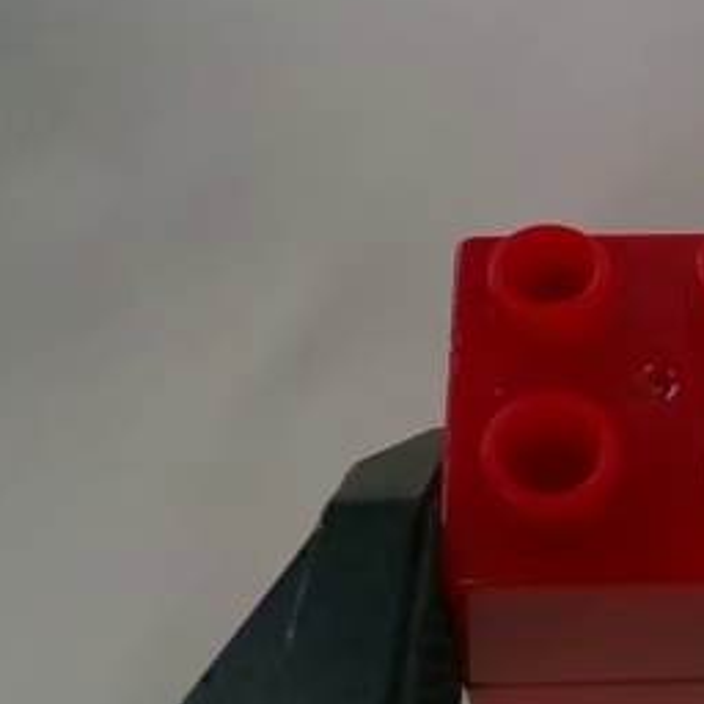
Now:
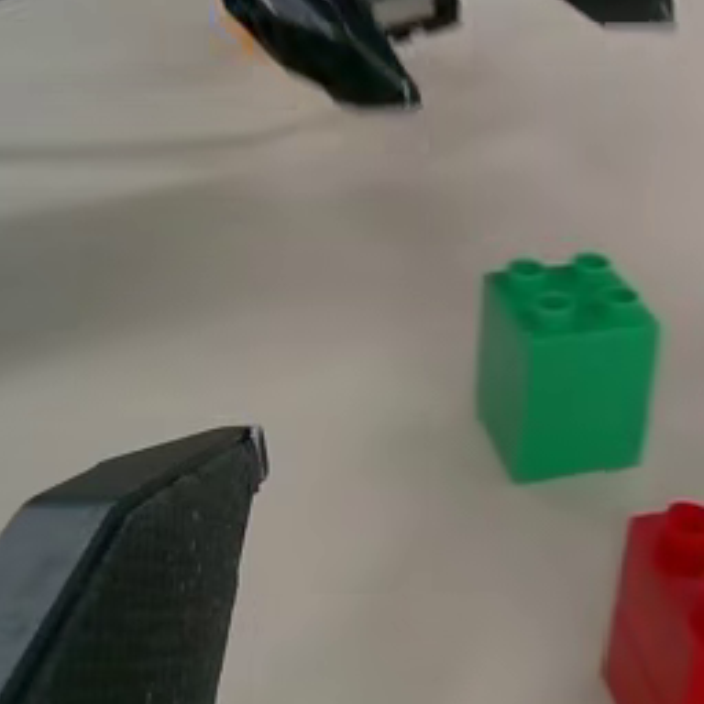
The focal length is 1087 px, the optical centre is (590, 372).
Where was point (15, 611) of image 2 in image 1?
on the gripper
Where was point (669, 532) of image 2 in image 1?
moved
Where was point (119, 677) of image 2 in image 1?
on the gripper
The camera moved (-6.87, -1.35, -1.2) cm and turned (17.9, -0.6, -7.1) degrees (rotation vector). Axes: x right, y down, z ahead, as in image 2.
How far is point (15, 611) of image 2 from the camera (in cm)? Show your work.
In image 1: it moves with the camera, so can't triangulate
Depth ≈ 6.5 cm
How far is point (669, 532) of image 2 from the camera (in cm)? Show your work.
In image 1: it moved, so can't triangulate
Depth ≈ 17.6 cm
